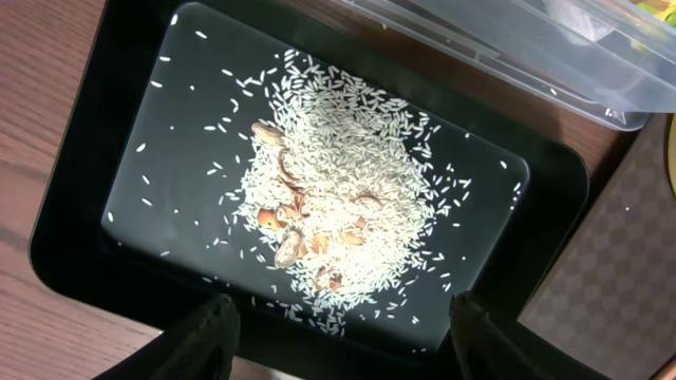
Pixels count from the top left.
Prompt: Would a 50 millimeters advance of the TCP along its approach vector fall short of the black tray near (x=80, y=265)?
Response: yes

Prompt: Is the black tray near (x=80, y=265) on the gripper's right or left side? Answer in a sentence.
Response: To reach the black tray near (x=80, y=265), the hand has to go left.

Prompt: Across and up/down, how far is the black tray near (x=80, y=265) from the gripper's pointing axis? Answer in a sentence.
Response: The sideways and vertical offset from the gripper's axis to the black tray near (x=80, y=265) is 154 millimeters left and 57 millimeters down.

